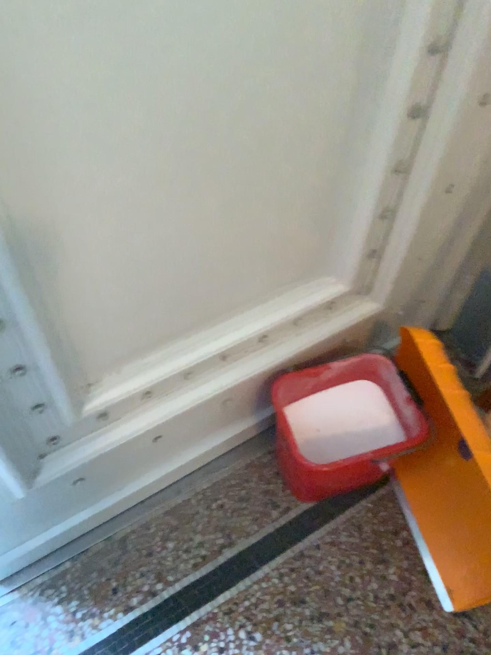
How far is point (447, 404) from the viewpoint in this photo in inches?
43.3

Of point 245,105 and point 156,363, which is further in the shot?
point 156,363

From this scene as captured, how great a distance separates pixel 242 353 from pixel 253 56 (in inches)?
23.8

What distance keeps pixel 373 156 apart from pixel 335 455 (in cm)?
61

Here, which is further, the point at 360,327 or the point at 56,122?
the point at 360,327

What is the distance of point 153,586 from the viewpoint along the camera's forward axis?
3.82 ft

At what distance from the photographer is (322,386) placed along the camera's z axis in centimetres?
124

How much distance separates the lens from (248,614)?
113 cm

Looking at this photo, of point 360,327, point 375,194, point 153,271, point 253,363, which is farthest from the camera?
point 360,327

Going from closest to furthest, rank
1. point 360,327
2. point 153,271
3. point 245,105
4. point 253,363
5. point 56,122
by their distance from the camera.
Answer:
1. point 56,122
2. point 245,105
3. point 153,271
4. point 253,363
5. point 360,327

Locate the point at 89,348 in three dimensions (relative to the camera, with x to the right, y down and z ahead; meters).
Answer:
(-0.25, 0.04, 0.87)

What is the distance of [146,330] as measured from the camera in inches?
35.7

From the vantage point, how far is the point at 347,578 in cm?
119

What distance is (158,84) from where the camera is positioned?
1.98ft

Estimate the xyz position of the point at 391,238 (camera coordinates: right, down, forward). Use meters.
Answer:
(0.30, -0.17, 1.10)

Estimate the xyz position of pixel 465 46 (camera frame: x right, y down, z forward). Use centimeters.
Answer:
(33, -41, 80)

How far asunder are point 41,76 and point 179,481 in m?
0.99

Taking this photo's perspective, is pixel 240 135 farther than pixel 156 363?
No

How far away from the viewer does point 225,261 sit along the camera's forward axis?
89 cm

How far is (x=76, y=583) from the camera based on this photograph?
1.16 meters

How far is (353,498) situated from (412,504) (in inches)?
5.4

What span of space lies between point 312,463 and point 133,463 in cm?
39

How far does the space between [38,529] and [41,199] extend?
778mm
